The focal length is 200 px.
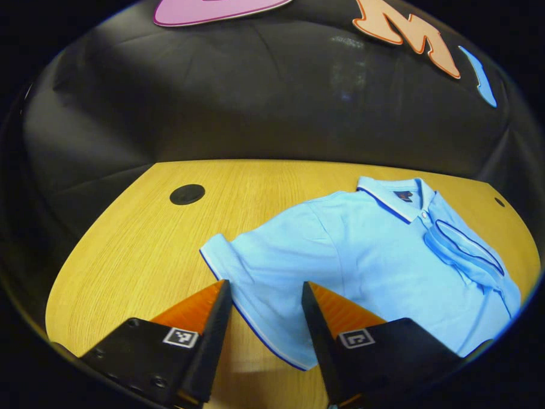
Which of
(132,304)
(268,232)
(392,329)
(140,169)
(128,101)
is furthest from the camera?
(140,169)

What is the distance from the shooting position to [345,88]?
26.1cm

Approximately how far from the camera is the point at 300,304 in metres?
0.130

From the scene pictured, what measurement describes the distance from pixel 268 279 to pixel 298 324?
0.051 metres

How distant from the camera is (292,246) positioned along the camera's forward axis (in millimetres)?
184

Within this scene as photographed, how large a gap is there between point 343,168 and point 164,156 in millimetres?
355

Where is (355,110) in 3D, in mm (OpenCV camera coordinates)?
(152, -195, 289)

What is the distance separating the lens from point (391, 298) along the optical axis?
5.10 inches

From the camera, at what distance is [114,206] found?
0.228 m

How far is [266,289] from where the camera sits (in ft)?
0.469

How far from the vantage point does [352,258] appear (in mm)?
172

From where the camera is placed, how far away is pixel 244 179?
297 mm

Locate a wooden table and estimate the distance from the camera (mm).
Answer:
[137, 252], 161 mm

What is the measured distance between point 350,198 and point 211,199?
0.193 metres

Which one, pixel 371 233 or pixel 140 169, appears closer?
pixel 371 233

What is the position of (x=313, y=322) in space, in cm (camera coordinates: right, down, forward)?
(2.6, 8.4, 9.8)

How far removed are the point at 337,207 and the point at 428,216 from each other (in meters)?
0.159

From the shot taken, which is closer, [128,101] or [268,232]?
[268,232]
